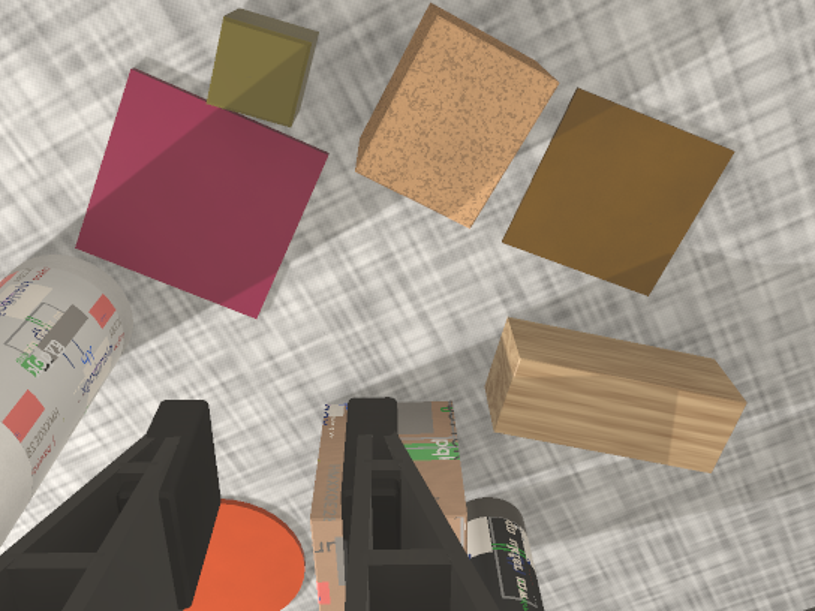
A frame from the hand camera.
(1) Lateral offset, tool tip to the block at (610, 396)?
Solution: Looks like 12.0cm right.
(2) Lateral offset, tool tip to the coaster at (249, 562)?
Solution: Looks like 6.4cm left.
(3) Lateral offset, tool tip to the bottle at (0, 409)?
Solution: Looks like 12.2cm left.
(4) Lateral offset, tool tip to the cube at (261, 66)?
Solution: Looks like 3.3cm left.
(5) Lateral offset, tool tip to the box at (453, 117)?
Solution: Looks like 4.0cm right.
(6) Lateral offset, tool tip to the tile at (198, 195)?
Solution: Looks like 7.2cm left.
